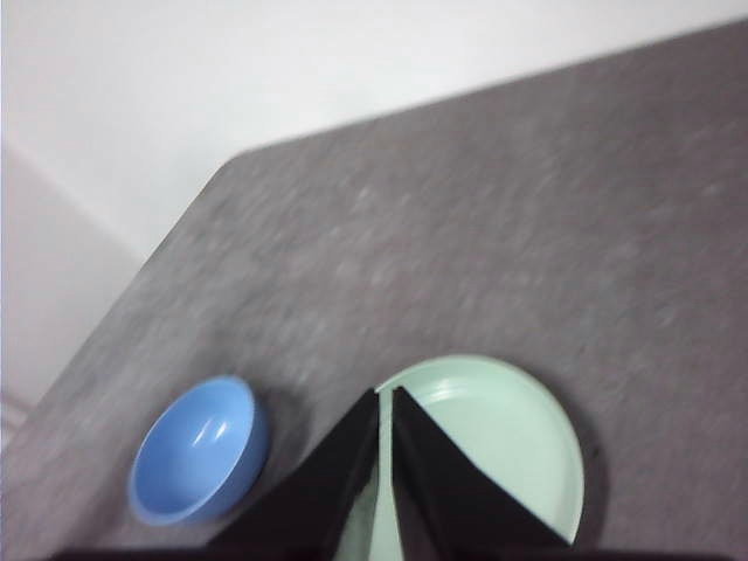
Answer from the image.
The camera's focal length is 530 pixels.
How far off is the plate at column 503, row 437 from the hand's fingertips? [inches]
11.4 in

